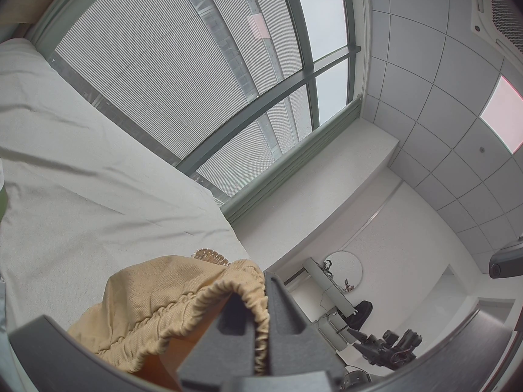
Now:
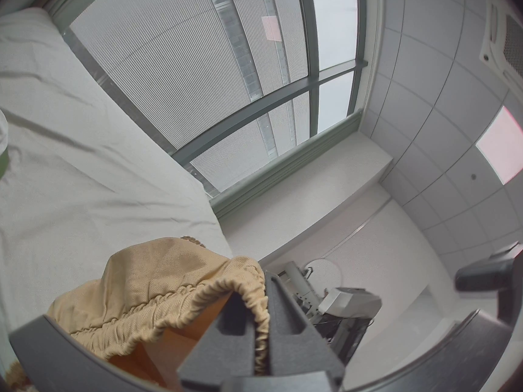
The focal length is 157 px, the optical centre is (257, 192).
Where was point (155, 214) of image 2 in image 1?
[168, 229]
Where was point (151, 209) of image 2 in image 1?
[162, 225]
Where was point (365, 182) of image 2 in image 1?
[374, 168]
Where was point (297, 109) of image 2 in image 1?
[295, 104]
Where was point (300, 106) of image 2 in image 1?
[298, 100]
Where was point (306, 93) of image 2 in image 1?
[303, 86]
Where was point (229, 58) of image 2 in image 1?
[220, 61]
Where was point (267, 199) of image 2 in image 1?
[277, 199]
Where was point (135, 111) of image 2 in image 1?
[134, 128]
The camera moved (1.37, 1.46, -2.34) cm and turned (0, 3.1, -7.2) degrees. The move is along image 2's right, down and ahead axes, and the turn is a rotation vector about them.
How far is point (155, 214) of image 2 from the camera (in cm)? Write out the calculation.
Same point in image 1: (168, 229)
Lens distortion: too large to triangulate
Depth: about 59.9 cm
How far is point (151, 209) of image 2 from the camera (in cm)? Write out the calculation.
Same point in image 1: (162, 225)
Lens distortion: too large to triangulate
Depth: about 58.6 cm
